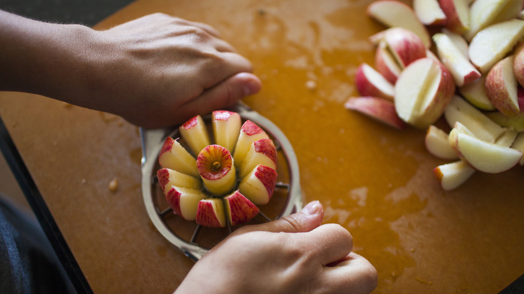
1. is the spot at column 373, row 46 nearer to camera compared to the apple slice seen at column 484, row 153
Nope.
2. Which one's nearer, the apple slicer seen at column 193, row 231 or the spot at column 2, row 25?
The spot at column 2, row 25.
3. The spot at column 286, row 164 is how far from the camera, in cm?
About 36.4 centimetres.
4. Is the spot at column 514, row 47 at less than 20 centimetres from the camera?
Nope.
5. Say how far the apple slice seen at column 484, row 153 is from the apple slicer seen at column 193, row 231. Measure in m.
About 0.223 metres.
